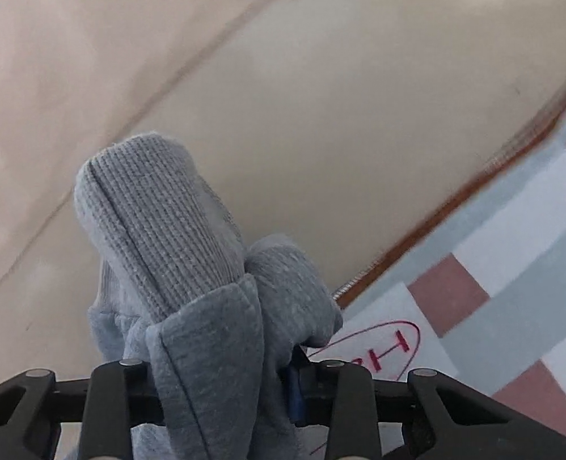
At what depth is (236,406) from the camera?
0.11 meters

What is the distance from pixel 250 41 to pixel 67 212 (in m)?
0.21

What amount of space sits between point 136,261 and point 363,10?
286mm

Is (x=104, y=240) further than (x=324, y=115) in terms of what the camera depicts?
No

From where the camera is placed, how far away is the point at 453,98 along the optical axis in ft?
1.07

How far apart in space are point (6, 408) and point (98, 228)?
0.177ft

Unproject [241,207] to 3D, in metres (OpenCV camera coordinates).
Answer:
(-0.034, -0.019, 0.344)

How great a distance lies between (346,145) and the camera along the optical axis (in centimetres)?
33.5

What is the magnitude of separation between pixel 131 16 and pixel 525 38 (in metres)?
0.34

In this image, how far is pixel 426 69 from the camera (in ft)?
1.04

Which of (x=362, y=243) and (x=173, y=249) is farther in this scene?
(x=362, y=243)

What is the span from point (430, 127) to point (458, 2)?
0.12 meters

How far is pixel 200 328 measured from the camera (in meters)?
0.10

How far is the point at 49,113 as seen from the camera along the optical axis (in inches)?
11.66

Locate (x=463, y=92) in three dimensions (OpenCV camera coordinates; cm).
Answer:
(15.8, -11.8, 32.5)

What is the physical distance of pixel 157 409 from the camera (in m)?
0.10

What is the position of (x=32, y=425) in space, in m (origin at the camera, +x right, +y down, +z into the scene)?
(-0.046, 0.036, 0.061)

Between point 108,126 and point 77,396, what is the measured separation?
10.71 inches

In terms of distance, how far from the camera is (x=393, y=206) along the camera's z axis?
35.5cm

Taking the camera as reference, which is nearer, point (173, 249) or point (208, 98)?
point (173, 249)

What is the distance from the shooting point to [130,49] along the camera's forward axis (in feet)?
0.96
